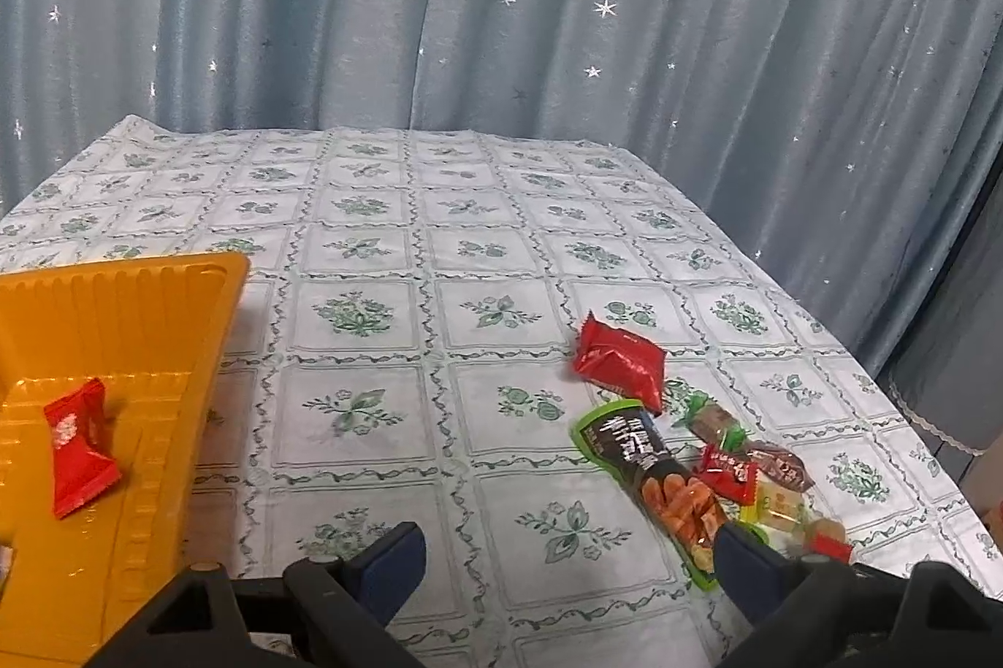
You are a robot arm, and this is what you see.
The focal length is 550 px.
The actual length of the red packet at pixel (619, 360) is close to 0.057 m.
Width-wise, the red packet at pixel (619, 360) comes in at 0.038 m.
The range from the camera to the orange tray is 0.241 m.
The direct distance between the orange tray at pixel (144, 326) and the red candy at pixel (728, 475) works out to 0.346 m.
